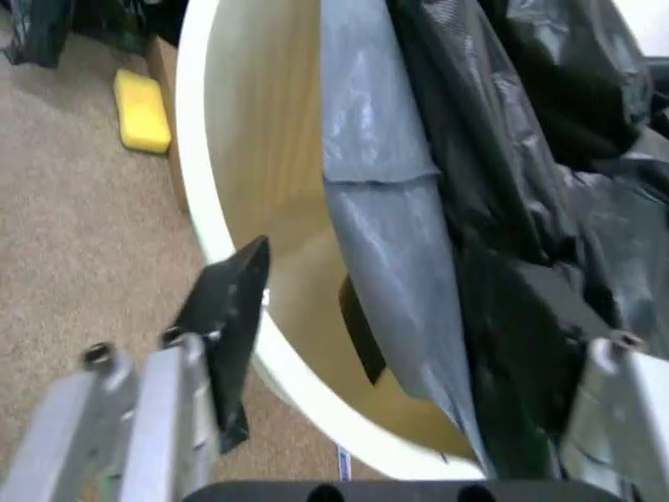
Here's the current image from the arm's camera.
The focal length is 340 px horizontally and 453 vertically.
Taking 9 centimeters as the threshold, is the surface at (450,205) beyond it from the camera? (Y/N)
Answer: Y
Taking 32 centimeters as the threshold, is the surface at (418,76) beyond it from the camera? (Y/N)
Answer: N
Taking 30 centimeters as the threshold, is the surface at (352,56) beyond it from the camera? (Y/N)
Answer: N
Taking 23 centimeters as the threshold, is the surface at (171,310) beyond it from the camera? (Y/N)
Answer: Y
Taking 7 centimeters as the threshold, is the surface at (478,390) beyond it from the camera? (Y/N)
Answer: Y
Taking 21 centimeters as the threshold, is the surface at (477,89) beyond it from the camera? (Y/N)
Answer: N
